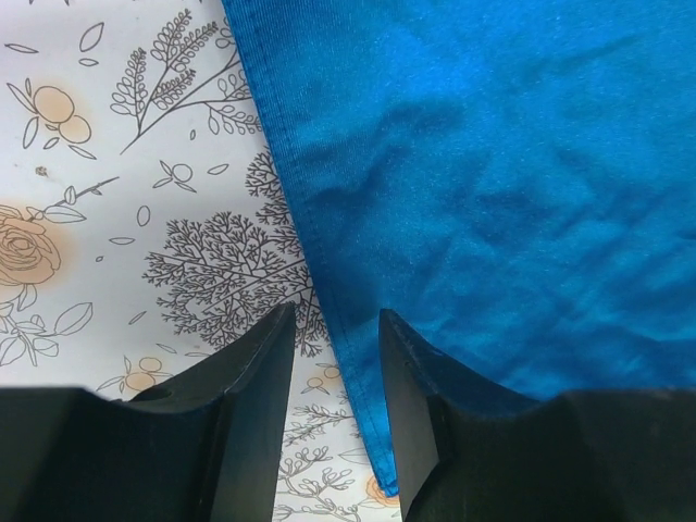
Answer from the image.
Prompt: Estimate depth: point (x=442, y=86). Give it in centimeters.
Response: 11.9

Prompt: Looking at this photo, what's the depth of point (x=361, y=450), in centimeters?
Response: 20.5

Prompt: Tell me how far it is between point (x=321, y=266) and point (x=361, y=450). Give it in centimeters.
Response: 10.8

